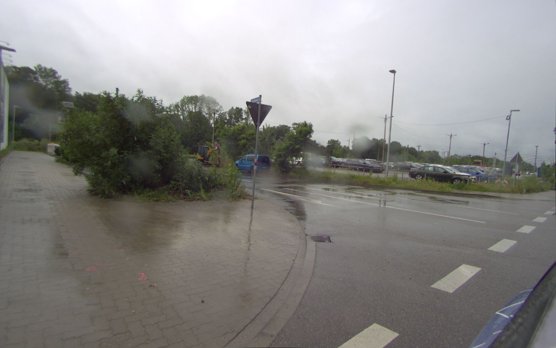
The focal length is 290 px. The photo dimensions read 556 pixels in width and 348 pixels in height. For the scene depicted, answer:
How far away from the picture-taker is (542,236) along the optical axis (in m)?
6.95

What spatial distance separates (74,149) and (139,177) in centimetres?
191

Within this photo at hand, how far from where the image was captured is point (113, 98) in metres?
8.29

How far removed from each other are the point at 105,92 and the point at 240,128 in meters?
25.5

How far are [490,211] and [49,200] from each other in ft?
45.5

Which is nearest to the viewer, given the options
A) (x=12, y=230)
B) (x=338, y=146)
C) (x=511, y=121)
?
(x=12, y=230)

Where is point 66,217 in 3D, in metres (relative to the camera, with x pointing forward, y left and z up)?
(5.59, 4.04, -0.88)

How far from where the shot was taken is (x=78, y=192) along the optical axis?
8.31m

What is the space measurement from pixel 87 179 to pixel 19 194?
1.63 meters

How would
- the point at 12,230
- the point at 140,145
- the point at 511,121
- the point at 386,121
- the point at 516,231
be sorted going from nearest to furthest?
the point at 12,230
the point at 516,231
the point at 140,145
the point at 511,121
the point at 386,121

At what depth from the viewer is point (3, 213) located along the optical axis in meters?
5.45

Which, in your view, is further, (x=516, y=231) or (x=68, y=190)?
(x=68, y=190)

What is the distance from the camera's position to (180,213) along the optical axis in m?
6.90

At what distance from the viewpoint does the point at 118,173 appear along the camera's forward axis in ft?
26.4

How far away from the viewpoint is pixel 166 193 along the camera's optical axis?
9244 mm

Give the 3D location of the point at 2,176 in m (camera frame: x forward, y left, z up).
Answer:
(10.11, 9.56, -0.20)

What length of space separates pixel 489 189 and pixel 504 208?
1068cm

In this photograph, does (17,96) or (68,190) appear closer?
(68,190)

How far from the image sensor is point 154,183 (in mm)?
9197

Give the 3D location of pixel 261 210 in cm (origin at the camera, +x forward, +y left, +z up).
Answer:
(818, 37, -109)

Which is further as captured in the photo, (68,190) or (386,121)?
(386,121)

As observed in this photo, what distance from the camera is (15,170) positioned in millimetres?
12370

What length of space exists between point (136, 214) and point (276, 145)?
2172 centimetres
